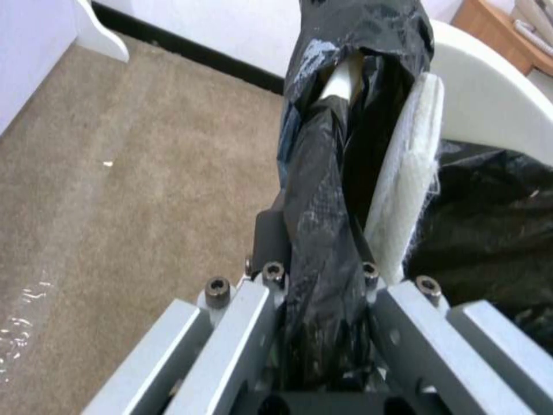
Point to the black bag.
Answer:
[322, 191]

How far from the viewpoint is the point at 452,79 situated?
0.18m

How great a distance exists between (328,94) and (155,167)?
0.66 m

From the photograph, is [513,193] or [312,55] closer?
[312,55]

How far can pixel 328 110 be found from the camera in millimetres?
111

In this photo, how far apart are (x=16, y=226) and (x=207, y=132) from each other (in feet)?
1.48

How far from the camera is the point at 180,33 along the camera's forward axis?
91.4cm

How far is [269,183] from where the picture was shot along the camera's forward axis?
794 millimetres

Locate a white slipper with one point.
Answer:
(403, 191)

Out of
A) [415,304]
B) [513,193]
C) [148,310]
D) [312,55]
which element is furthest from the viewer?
[148,310]

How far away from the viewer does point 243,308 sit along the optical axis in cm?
8.4

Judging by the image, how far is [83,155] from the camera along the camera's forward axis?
24.93 inches

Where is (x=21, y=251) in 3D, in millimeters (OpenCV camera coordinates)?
(-455, 60, 496)

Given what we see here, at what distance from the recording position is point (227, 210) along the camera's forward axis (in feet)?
2.30

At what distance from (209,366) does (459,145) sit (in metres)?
0.20

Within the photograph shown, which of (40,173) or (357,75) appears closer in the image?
(357,75)

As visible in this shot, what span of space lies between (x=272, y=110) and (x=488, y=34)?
25.28 inches

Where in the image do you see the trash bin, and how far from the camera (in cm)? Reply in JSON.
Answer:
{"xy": [489, 110], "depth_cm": 18.8}

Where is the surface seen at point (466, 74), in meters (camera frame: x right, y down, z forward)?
(0.120, -0.062, 0.177)

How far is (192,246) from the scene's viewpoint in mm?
620
